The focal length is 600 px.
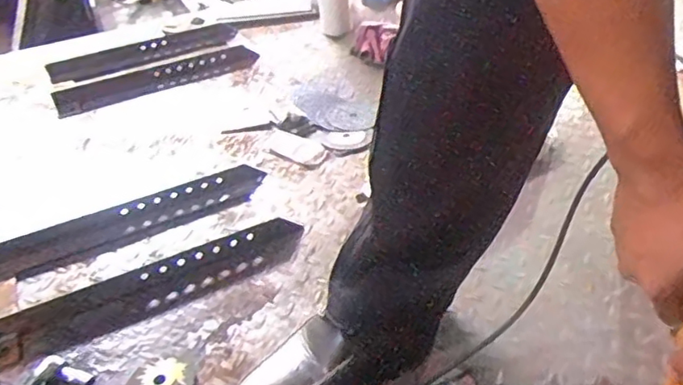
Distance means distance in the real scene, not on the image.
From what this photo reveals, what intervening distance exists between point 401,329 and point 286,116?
634mm

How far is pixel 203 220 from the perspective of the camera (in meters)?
0.997

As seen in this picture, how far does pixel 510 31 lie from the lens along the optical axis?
0.516 metres

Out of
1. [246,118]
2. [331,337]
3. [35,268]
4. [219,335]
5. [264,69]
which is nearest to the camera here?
[331,337]

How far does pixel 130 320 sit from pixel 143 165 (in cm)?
37.6

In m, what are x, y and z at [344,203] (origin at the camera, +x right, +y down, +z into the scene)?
(0.006, 0.019, 1.011)

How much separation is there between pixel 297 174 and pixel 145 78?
55.0 cm

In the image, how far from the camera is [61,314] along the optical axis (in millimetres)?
848

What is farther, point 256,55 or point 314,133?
point 256,55

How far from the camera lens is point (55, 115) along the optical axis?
1334 mm

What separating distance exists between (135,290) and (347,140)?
475 mm

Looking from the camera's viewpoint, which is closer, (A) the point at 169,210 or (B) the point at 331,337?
(B) the point at 331,337

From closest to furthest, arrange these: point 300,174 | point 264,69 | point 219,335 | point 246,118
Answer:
point 219,335 < point 300,174 < point 246,118 < point 264,69

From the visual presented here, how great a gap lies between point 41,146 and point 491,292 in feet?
3.072

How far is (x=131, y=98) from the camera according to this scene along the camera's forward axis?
137.5 centimetres

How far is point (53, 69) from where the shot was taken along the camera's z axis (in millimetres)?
1478

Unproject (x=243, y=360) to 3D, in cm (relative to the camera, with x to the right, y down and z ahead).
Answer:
(-12.6, 21.5, 79.3)

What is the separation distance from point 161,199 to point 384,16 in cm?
92.5

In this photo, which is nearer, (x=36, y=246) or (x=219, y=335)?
(x=219, y=335)

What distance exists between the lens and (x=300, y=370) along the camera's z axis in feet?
2.350

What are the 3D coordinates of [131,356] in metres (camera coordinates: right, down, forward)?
(-0.270, 0.211, 0.806)

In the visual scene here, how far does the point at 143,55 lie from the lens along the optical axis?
1482 millimetres

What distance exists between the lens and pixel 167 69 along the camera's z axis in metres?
1.426
